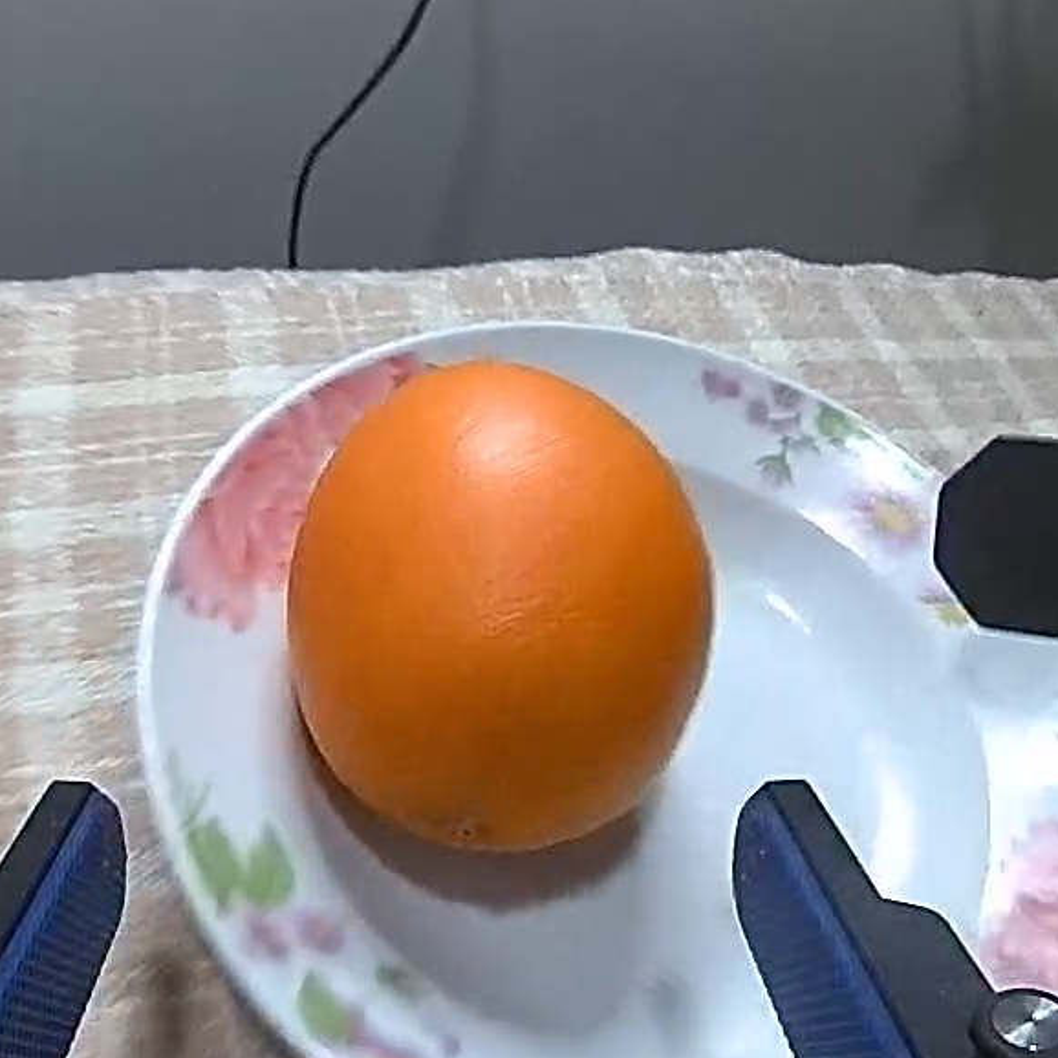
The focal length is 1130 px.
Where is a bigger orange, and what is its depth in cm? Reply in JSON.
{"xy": [498, 568], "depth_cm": 14.7}
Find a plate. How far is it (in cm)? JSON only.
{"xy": [590, 1055], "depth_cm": 15.1}
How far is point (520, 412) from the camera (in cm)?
16.3
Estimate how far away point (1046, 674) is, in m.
0.20
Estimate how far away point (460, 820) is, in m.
0.15
